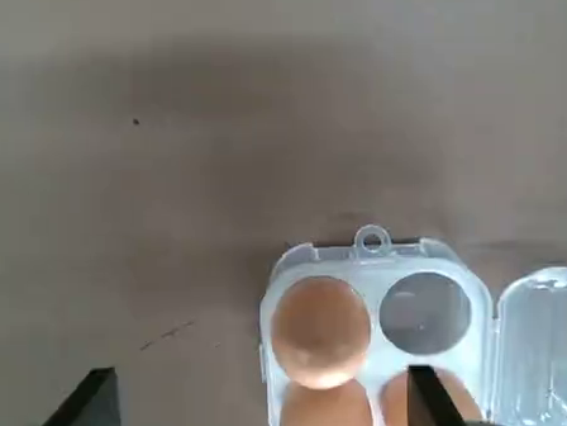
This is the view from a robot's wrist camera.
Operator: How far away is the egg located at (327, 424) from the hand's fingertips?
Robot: 7.8 cm
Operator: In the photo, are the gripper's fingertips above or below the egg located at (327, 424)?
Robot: above
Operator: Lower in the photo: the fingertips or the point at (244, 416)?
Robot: the point at (244, 416)
